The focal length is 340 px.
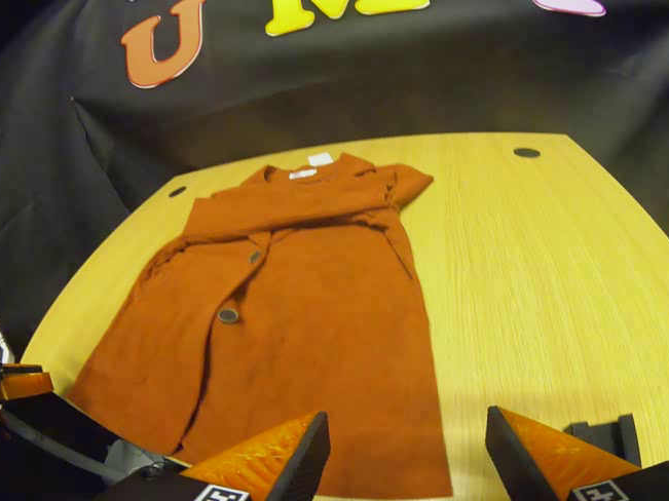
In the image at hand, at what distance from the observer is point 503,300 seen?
0.282 metres

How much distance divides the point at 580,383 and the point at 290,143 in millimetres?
835

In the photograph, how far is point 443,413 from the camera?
0.207 metres

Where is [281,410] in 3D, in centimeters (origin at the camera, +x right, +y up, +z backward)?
(-5.0, -14.4, -23.9)

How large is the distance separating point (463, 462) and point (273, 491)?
164 millimetres

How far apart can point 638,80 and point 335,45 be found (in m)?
0.734

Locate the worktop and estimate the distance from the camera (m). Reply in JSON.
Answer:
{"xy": [568, 292], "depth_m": 0.264}

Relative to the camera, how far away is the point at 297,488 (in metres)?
0.085

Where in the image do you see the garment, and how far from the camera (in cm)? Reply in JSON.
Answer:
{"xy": [301, 312], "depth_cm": 32.8}

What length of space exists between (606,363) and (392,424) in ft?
0.617

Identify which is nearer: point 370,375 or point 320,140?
point 370,375

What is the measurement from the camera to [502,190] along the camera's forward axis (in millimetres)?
459

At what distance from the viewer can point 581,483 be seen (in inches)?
2.07

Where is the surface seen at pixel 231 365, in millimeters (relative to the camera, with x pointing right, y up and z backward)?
(-102, -119, -285)

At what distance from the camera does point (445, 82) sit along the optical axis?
626mm

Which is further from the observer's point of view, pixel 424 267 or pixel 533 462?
pixel 424 267

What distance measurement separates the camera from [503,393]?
0.669 feet

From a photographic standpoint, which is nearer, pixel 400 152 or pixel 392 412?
pixel 392 412

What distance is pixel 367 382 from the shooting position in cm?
24.6
